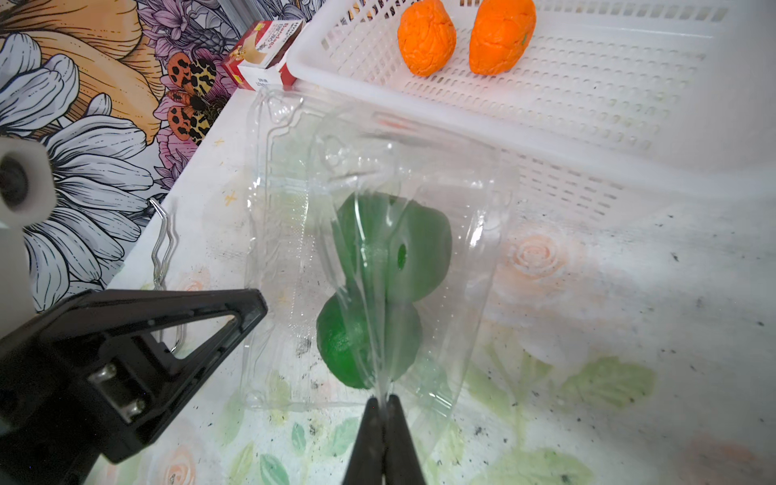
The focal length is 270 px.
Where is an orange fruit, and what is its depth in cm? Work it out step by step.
Position in the image: (427, 29)
Edges: (400, 50), (452, 24)
Span in the image = sqrt((452 - 400)^2 + (50 - 24)^2) = 58 px
True span: about 6.0 cm
Depth = focal length * true span / span in the image = 270 * 6.0 / 58 = 27.9 cm
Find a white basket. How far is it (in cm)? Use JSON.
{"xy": [637, 95], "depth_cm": 24.0}
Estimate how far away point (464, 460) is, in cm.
18.7
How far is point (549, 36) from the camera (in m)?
0.294
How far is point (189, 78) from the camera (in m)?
0.491
